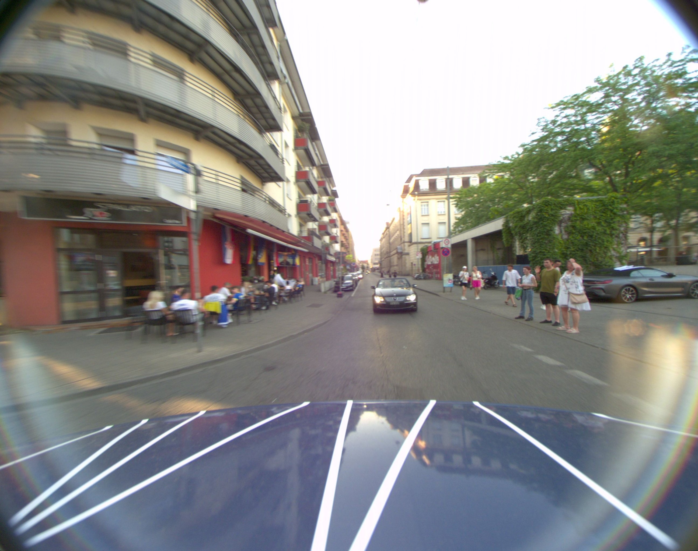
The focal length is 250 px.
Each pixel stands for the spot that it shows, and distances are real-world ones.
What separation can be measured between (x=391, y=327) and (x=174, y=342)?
5881 millimetres

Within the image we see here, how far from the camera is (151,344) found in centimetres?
622

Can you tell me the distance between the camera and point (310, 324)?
8.44 m

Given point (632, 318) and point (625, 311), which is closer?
point (632, 318)

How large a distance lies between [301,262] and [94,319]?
15281 millimetres

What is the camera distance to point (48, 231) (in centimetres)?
732

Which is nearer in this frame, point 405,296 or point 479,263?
point 405,296

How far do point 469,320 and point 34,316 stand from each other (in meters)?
13.6

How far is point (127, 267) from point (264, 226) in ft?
33.1

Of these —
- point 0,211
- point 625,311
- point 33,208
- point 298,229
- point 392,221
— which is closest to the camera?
point 33,208

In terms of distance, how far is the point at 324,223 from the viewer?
31020 mm

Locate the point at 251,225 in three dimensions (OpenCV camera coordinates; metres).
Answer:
(-4.39, -2.34, 10.89)

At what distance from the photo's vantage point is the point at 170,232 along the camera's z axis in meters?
8.65

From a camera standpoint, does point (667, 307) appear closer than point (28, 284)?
No

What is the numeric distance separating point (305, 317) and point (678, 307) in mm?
13574

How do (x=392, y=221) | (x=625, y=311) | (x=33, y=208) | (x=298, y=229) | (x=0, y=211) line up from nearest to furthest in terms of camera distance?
(x=33, y=208), (x=0, y=211), (x=625, y=311), (x=298, y=229), (x=392, y=221)

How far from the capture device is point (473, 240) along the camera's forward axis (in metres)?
22.2

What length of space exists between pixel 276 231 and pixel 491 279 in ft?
47.1

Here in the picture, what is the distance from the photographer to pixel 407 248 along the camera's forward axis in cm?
5737

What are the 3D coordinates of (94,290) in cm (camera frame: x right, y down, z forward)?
(-812, 40, 778)

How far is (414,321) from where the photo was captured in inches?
329

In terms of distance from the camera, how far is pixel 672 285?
369 inches

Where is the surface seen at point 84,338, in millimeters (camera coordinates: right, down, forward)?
(-7389, 1685, 6817)
